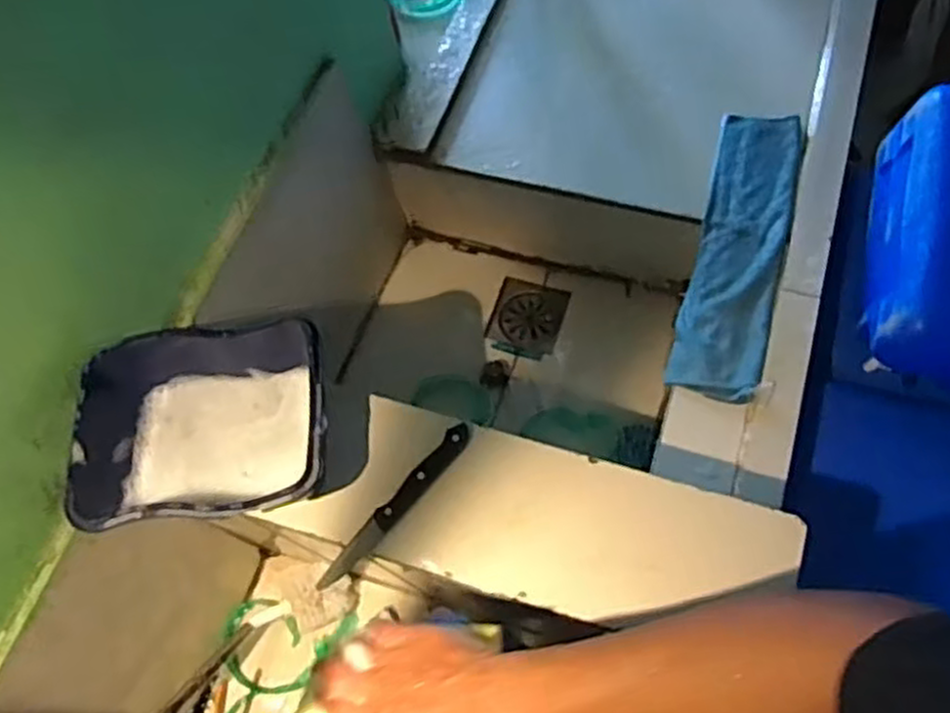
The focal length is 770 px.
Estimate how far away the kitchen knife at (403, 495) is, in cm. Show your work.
Opposite edges: (468, 425), (322, 589)
Real span parallel to the image plane ~ 18.9 cm
Span in pixels = sqrt((468 - 322)**2 + (589 - 425)**2) = 220 px
Depth = focal length * real span / span in pixels = 770 * 18.9 / 220 = 66.1 cm
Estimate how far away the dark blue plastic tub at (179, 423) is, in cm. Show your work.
Opposite edges: (73, 423), (326, 425)
Real span parallel to the image plane ~ 21.4 cm
Span in pixels = sqrt((326 - 73)**2 + (425 - 423)**2) = 253 px
Depth = focal length * real span / span in pixels = 770 * 21.4 / 253 = 65.1 cm
